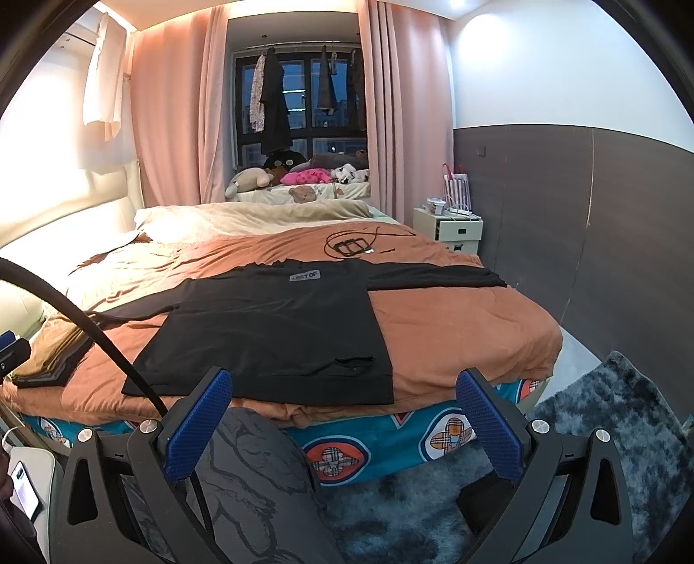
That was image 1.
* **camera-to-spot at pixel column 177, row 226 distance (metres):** 1.27
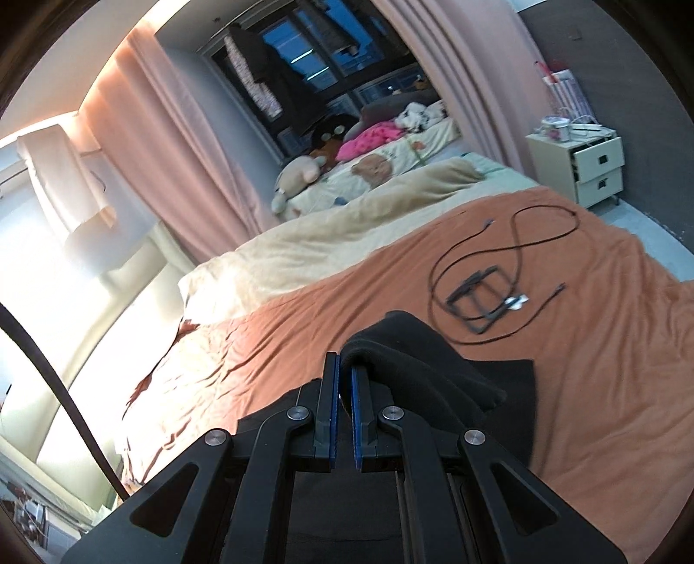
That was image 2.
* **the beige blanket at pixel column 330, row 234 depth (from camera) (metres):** 0.98
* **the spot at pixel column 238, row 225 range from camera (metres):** 1.39
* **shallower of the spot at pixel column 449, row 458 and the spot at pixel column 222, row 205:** spot at pixel column 449, row 458
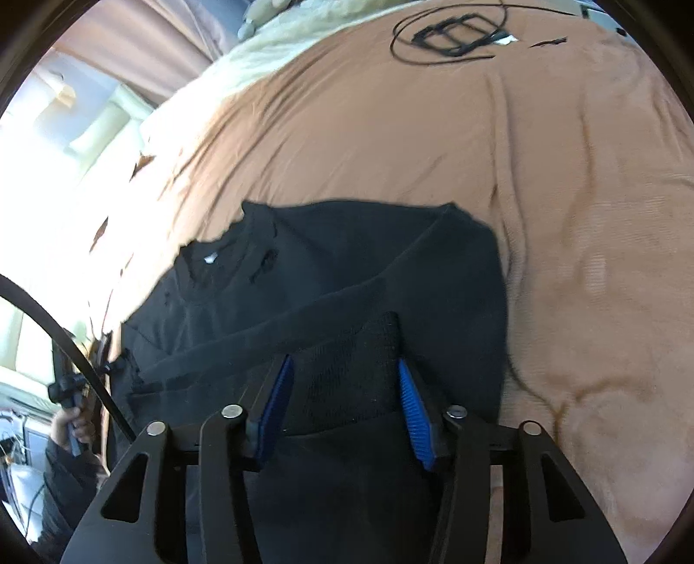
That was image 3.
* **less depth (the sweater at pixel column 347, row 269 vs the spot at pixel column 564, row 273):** spot at pixel column 564, row 273
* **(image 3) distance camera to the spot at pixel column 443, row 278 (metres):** 0.14
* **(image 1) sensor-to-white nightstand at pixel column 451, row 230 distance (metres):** 1.74
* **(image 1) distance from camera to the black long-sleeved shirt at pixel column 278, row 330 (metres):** 0.53
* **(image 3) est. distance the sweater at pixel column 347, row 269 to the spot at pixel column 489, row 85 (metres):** 0.23
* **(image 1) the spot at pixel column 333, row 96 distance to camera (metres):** 2.01
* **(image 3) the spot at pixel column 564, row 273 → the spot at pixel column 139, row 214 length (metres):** 1.02
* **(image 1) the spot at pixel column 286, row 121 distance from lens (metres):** 1.98
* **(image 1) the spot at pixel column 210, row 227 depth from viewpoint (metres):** 1.28
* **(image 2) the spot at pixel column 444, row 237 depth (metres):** 0.62
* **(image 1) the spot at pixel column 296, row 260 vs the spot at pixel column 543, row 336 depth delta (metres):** 0.44
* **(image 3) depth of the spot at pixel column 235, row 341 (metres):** 0.21
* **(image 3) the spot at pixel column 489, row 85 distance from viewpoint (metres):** 0.18
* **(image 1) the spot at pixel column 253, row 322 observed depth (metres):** 0.57
